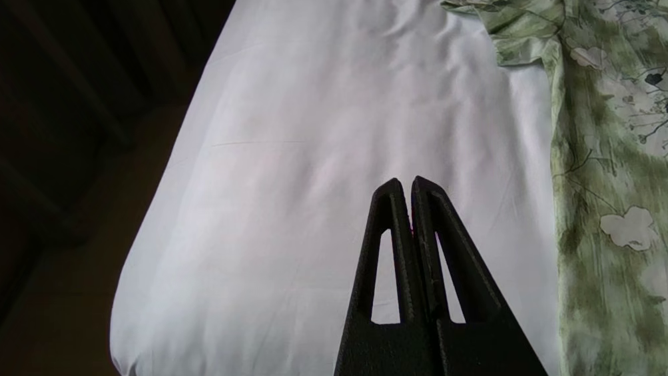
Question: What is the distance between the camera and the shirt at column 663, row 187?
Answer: 34.6 cm.

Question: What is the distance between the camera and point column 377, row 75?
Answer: 47.2 cm.

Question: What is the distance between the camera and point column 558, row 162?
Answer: 36.1 cm.

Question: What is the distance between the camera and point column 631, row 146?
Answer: 37.8 cm.

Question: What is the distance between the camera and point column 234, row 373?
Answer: 29.9 cm.

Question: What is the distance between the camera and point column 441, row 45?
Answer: 50.7 cm.

